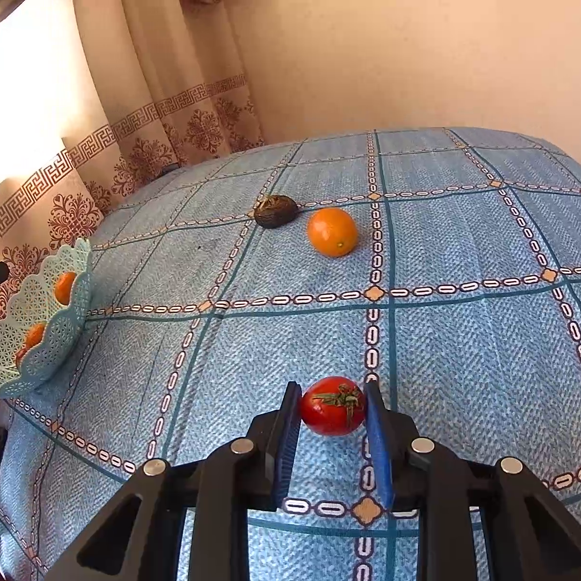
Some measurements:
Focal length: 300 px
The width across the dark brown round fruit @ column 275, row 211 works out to 4cm.
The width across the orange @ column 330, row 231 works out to 4cm.
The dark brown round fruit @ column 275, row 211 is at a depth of 25cm.
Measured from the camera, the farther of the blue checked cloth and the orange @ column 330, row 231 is the orange.
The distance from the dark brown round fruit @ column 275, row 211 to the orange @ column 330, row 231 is 8cm.
